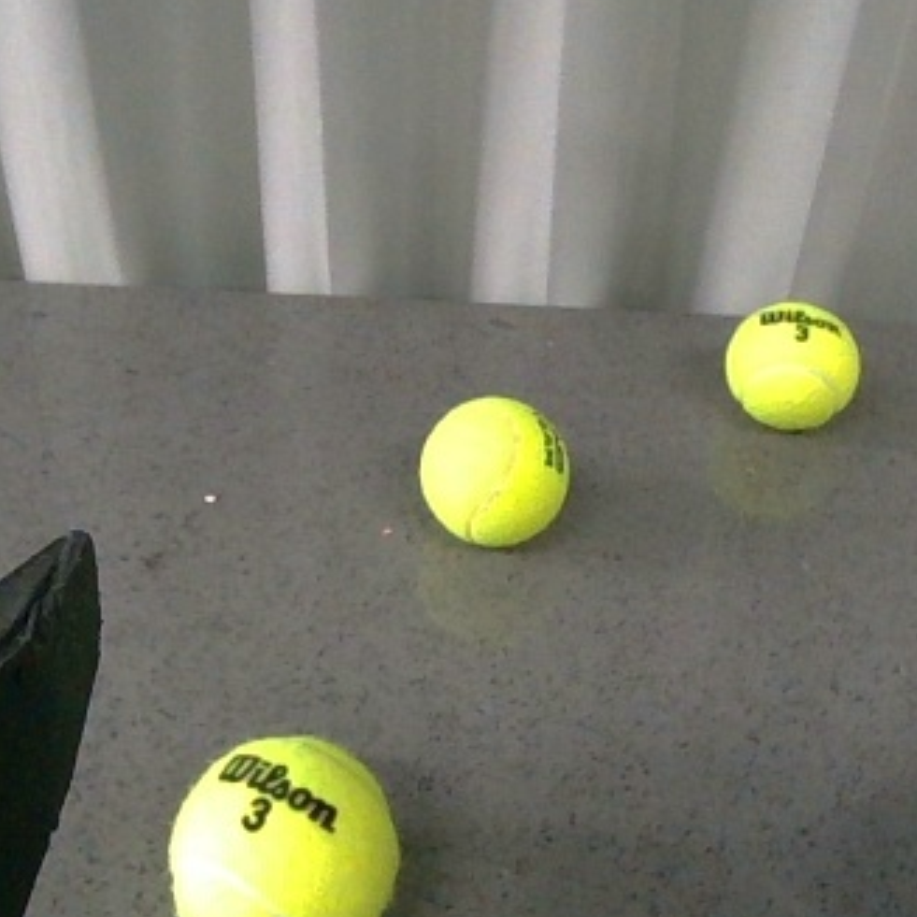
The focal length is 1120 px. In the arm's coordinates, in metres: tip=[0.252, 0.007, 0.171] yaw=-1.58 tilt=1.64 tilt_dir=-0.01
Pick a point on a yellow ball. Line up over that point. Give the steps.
Yellow ball: pixel (287, 851)
Going straight down, the gripper lands: below the image
Offset right in the image ≈ -0.047 m
Offset up in the image ≈ 0.138 m
Image right, in the arm's axes = (cos(yaw), sin(yaw)) = (cos(-1.58), sin(-1.58)) = (-0.009, -1.000)
Image up, in the arm's axes = (-sin(yaw), cos(yaw)) = (1.000, -0.009)
Move = offset right × image right + offset up × image up = -0.047 × (-0.009, -1.000) + 0.138 × (1.000, -0.009) = (0.138, 0.046) m
New position = tip + move = (0.252, 0.007) + (0.138, 0.046) = (0.390, 0.053) m
Distance to move = √(0.138² + 0.046²) = 0.145 m
Lined up before moving (within 0.02 m)? 0.145 ≥ 0.02, so no
